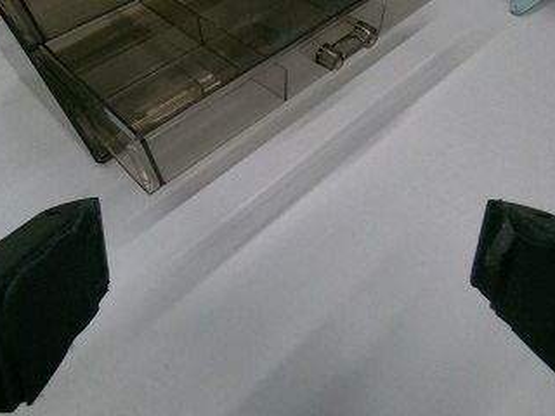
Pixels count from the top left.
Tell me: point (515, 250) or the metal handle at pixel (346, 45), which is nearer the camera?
point (515, 250)
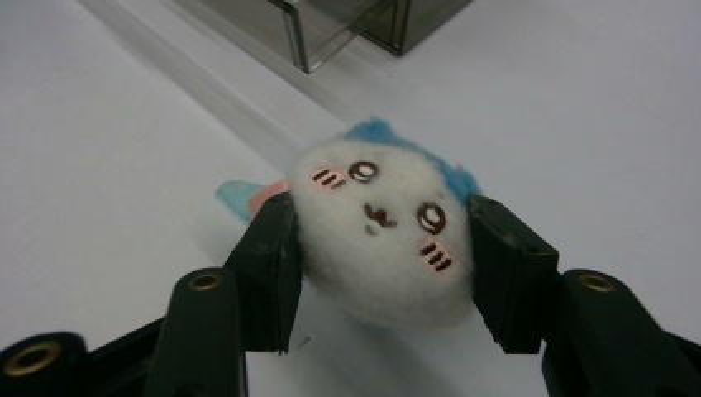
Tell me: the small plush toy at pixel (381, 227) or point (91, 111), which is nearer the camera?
small plush toy at pixel (381, 227)
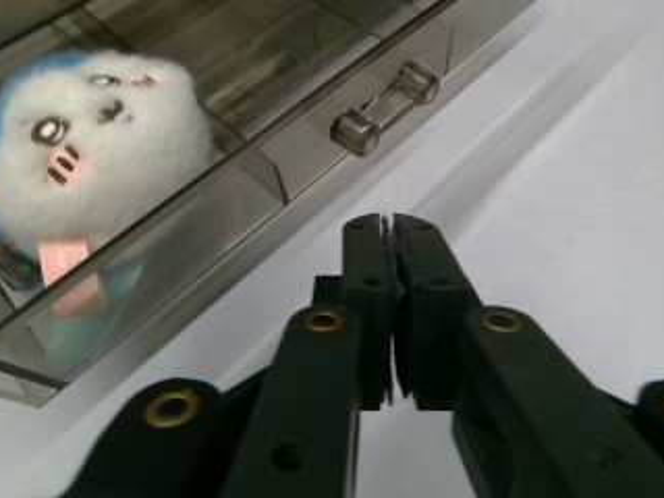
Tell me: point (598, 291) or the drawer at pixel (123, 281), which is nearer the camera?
drawer at pixel (123, 281)
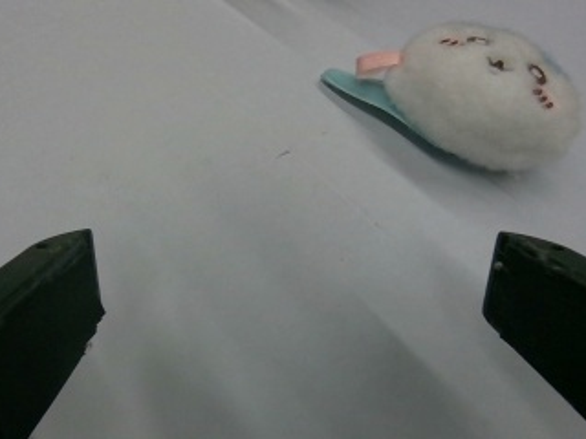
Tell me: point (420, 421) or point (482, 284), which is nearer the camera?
point (420, 421)
